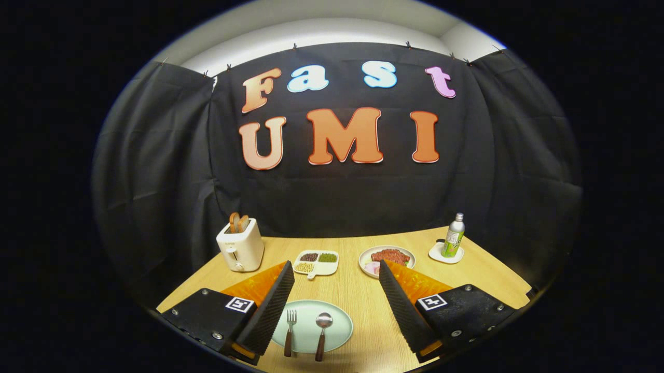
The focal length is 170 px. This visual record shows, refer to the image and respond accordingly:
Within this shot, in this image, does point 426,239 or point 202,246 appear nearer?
point 426,239

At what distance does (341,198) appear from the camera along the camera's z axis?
0.813 metres

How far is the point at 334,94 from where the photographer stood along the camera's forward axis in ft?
2.279

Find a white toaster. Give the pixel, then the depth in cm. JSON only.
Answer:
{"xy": [240, 245], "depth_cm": 44.9}

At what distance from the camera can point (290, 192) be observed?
0.830 m

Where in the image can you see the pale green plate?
[340,324]

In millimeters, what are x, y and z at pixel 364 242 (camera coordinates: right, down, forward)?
(125, 247, 716)

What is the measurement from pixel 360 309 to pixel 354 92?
0.960m

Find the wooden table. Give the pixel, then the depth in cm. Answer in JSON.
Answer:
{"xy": [358, 300], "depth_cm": 36.4}

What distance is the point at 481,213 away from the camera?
0.766 m

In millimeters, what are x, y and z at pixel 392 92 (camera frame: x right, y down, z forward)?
(278, -573, 665)

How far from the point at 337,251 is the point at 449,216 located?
65.4cm

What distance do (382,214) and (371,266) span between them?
1.200ft

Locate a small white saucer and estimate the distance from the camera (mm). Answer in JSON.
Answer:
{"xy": [439, 254], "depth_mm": 516}

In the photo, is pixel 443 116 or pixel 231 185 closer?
pixel 443 116

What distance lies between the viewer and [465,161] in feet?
2.345

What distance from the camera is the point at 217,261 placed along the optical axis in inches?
20.27

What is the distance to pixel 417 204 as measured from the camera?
0.788 m

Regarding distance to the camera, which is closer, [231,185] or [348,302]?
[348,302]

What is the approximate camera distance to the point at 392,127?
0.713 metres

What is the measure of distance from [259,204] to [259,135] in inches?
16.72
